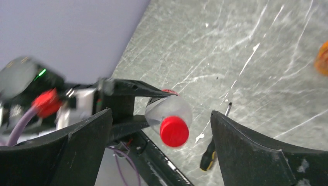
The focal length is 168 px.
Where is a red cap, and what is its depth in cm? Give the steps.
Location: (174, 130)
Endpoints: (174, 115), (174, 147)
Apparent size = 147 - 115 = 32 px
Physical size ≈ 3.3 cm
Distance from the camera = focal length * physical size / apparent size = 168 * 3.3 / 32 = 17.3 cm
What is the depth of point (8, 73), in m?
0.207
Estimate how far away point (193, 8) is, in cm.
59.6
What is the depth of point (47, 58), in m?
0.591
